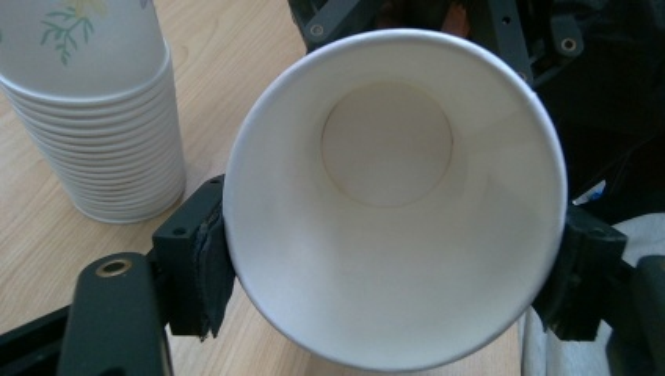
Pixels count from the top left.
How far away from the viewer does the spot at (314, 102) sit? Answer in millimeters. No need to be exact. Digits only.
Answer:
99
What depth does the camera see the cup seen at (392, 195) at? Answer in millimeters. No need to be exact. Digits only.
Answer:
150
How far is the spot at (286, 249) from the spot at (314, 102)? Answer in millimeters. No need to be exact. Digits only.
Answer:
43
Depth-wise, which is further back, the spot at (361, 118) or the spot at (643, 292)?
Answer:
spot at (361, 118)
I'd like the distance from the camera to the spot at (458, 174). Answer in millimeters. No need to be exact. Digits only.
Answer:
122
